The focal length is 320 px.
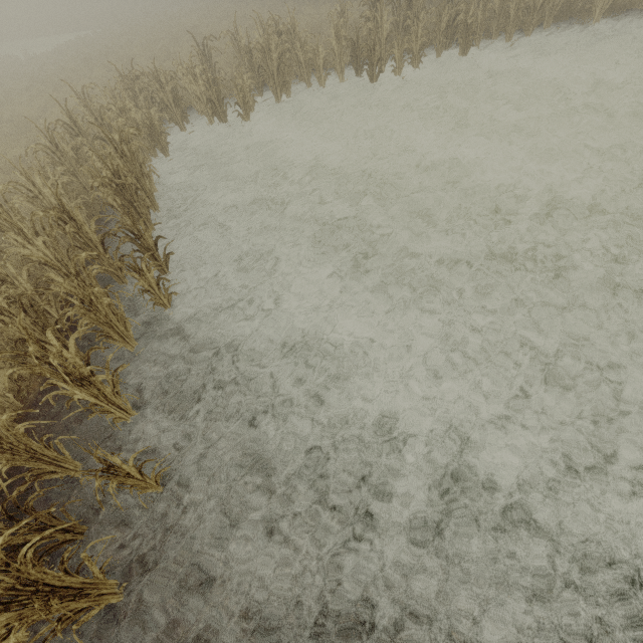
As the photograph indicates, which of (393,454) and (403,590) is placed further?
(393,454)

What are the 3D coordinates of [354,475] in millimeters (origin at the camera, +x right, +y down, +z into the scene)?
(369, 1742, 3631)

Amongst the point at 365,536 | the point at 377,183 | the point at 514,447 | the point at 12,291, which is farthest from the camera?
the point at 377,183

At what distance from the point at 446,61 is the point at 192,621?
14682 mm

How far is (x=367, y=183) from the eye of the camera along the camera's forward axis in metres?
7.40

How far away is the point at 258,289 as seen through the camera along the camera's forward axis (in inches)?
225

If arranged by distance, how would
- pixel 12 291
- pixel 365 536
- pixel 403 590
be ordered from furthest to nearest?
1. pixel 12 291
2. pixel 365 536
3. pixel 403 590

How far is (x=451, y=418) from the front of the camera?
3.88 m

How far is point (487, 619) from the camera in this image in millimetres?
2779

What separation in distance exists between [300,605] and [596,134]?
1021 centimetres

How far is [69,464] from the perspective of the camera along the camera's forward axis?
3.98 meters

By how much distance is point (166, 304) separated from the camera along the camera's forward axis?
5.54 metres

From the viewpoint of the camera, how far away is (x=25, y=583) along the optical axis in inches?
97.7

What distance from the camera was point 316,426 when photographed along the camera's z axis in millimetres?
4043

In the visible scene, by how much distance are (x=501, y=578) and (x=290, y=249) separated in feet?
18.1

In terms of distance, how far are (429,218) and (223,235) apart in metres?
4.25

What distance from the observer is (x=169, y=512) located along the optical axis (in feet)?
12.0

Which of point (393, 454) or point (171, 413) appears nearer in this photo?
point (393, 454)

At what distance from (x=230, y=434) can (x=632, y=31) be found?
15240 millimetres

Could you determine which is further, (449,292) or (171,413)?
(449,292)

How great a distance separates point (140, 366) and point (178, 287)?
168 centimetres

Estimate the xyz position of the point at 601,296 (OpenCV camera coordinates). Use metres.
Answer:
(4.03, -0.35, 4.62)

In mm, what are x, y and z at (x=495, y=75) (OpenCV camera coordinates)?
(5168, -7282, 9531)
